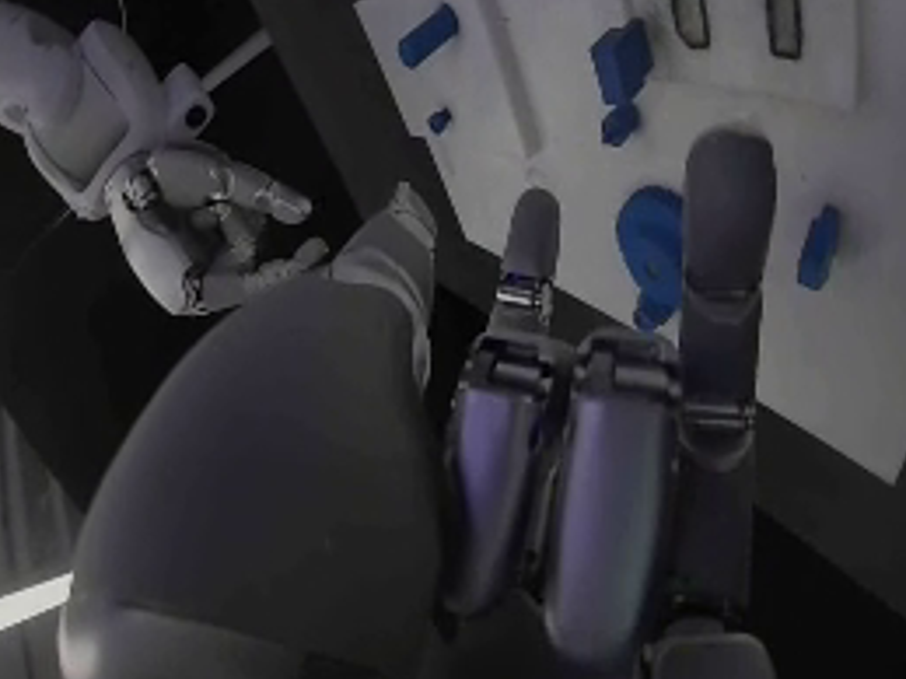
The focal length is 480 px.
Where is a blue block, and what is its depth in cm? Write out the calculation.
Location: (624, 61)
Opposite edges: (616, 31), (632, 99)
Apparent size = sqrt((632 - 616)^2 + (99 - 31)^2) = 70 px
True size: about 2.3 cm
Depth = focal length * true size / apparent size = 480 * 2.3 / 70 = 15.8 cm
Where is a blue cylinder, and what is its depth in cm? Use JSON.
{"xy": [435, 29], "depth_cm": 25.4}
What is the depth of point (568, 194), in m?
0.29
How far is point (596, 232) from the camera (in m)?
0.29
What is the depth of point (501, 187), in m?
0.35
